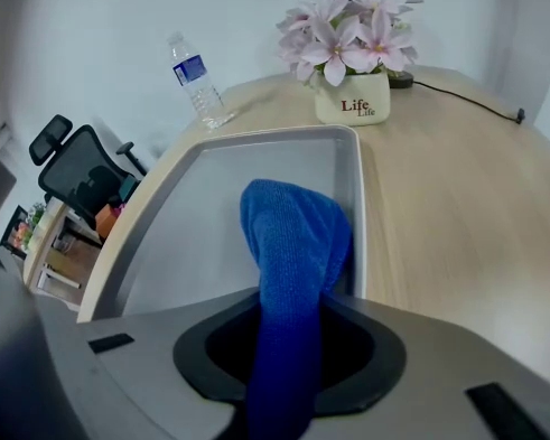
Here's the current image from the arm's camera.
Query: Who's farther from the camera here, the blue microfibre cloth at pixel (288, 247) or the stiff grey metal tray at pixel (199, 223)?
Result: the stiff grey metal tray
Query: From this vantage point, how far off is point (373, 295)?
Result: 4.4 inches
Query: Is point (421, 185) more distant from the camera than 12 inches?
Result: no
Query: How far off is point (437, 105) from whoever took this picture?
Result: 7.7 inches
Query: What's the depth to point (176, 254)?
Result: 6.9 inches
Query: How long would a straight line from the stiff grey metal tray at pixel (199, 223) to the blue microfibre cloth at pixel (288, 247) be?
Result: 5.2 inches
Query: In terms of distance to the camera, which is greater: point (411, 134) or point (173, 97)?
Result: point (173, 97)
